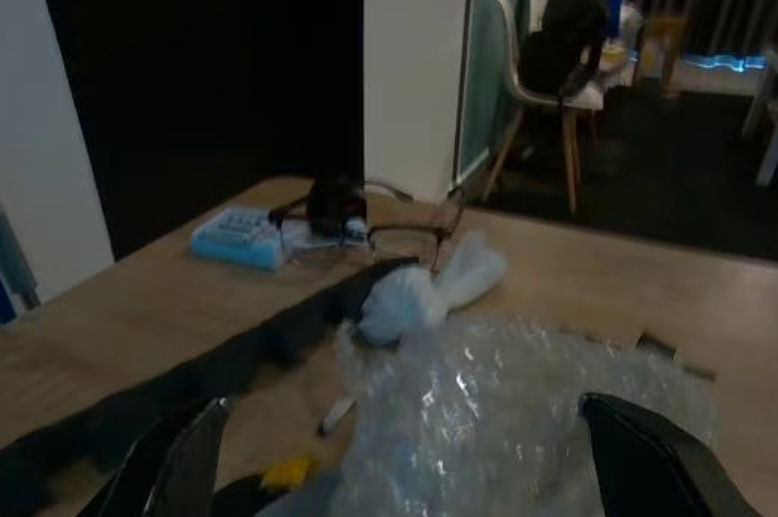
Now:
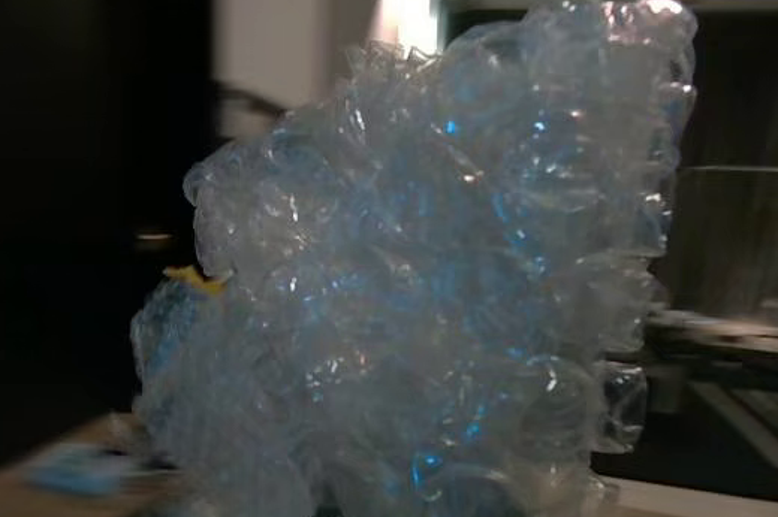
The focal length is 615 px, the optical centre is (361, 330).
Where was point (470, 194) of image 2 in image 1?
moved
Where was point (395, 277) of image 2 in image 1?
moved
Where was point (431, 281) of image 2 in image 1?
moved
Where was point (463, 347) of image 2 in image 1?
moved
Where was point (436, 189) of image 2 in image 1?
moved
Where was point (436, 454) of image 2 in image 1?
moved
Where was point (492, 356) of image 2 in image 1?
moved
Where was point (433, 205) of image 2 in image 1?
moved
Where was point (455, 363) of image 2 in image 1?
moved
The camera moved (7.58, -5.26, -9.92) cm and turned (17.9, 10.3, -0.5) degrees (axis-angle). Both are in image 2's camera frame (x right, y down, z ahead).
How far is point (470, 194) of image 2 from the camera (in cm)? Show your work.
In image 1: it moved, so can't triangulate
Depth: about 8.9 cm
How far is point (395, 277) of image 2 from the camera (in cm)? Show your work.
In image 1: it moved, so can't triangulate
Depth: about 9.3 cm
